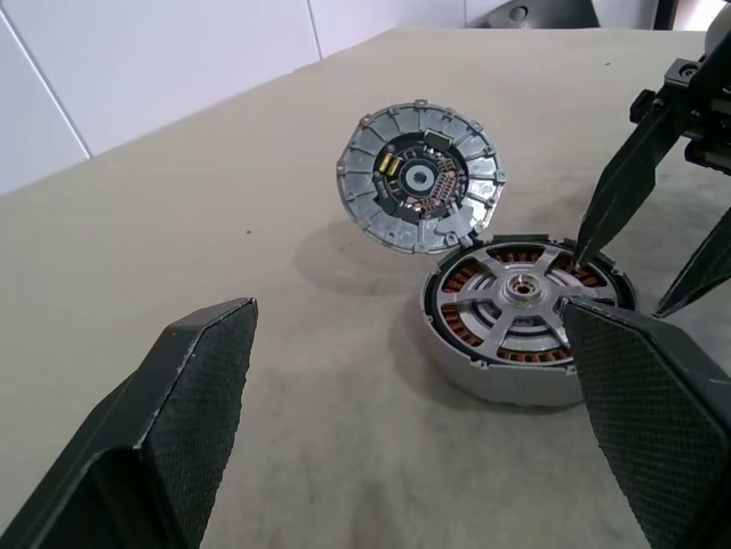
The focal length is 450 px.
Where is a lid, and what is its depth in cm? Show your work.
Pixel: (419, 174)
Endpoints: (349, 141), (491, 215)
Size in the image = √((491 - 349)² + (215 - 141)²) = 160 px
Real size ≈ 8.2 cm
Depth = focal length · real size / size in the image = 450 · 8.2 / 160 = 23.1 cm
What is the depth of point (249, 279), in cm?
27.8
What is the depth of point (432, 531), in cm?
14.8
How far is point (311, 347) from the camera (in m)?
0.22
